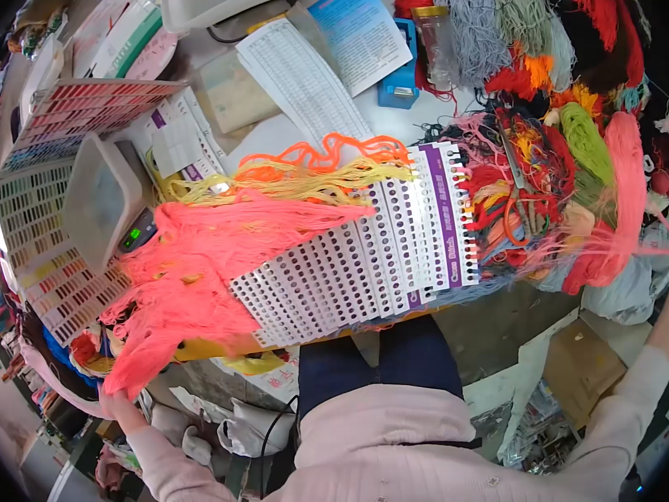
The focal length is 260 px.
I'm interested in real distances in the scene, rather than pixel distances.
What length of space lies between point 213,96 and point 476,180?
18.67 inches

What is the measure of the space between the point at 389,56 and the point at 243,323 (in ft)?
1.861

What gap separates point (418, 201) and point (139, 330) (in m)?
0.689

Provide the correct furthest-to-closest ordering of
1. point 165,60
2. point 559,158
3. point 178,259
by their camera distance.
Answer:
1. point 178,259
2. point 559,158
3. point 165,60

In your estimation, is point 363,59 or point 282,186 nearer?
point 363,59

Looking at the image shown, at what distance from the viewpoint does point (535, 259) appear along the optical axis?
40.2cm

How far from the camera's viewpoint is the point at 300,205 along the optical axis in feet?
1.359

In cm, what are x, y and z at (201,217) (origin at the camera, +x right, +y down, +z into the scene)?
(-24.9, -6.2, 43.4)

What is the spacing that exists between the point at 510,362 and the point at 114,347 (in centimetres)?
203.2

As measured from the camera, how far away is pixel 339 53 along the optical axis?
1.098ft

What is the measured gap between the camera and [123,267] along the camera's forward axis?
49.1 cm

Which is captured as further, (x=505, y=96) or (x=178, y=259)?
(x=178, y=259)

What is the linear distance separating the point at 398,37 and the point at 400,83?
3.07 inches

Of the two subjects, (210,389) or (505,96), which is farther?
(210,389)

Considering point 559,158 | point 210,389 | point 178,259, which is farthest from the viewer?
point 210,389

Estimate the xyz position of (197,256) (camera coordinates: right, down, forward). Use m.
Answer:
(-0.283, 0.013, 0.478)

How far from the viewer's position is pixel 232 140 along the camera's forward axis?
40.9cm

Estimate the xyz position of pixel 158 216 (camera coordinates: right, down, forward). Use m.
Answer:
(-0.360, -0.070, 0.434)

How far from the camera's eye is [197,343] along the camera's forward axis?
0.601 m

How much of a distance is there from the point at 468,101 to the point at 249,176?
0.427 metres

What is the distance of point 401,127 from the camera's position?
0.393 meters

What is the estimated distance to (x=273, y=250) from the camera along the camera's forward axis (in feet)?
1.460

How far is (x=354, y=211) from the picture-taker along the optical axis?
16.01 inches
